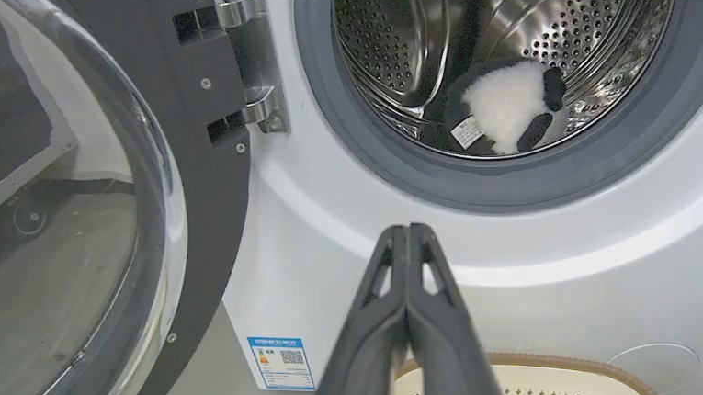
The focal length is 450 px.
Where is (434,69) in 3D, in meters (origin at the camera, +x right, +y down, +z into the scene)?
(0.135, -0.212, 0.731)

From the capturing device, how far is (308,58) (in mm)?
374

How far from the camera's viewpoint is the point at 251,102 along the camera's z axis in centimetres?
37.9

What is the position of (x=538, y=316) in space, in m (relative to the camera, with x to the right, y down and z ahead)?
(0.202, 0.130, 0.465)

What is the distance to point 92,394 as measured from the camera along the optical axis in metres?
0.27

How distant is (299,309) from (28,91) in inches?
13.47

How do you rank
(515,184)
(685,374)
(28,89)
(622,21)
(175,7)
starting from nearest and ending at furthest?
(28,89) → (175,7) → (515,184) → (685,374) → (622,21)

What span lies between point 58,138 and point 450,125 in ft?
1.24

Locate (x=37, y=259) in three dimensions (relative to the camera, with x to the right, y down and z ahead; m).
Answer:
(-0.193, 0.039, 0.295)

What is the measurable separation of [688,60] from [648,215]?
146 millimetres

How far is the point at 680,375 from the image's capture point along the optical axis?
48.7cm

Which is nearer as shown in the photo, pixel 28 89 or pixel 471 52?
pixel 28 89

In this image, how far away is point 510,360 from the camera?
1.548ft

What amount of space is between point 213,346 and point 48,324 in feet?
1.47

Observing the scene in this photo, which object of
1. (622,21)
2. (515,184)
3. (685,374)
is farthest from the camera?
(622,21)

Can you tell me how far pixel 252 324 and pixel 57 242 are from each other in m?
0.28

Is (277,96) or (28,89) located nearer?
(28,89)

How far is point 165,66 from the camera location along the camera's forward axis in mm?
297

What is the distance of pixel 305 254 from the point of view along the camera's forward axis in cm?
47.0

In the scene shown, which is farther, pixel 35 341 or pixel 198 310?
pixel 198 310

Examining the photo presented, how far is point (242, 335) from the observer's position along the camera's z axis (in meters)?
0.56

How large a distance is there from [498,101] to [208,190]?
32.7 cm

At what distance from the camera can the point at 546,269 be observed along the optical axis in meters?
0.44
